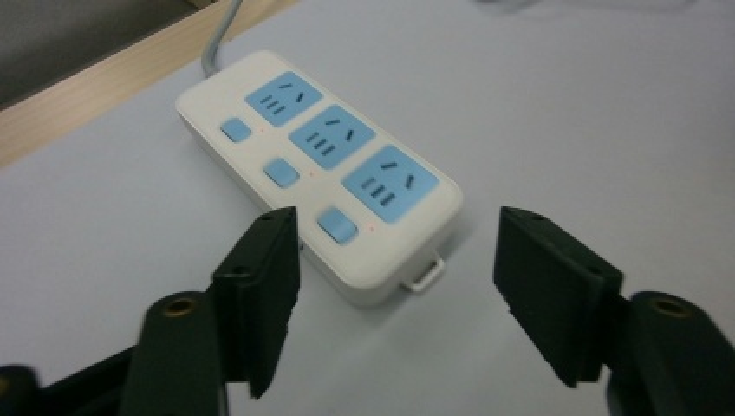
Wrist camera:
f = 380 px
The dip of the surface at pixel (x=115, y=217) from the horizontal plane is 0°.
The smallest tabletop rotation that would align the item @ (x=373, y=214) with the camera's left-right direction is 46°.
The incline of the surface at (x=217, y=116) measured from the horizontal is 3°.
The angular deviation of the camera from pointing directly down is 33°.
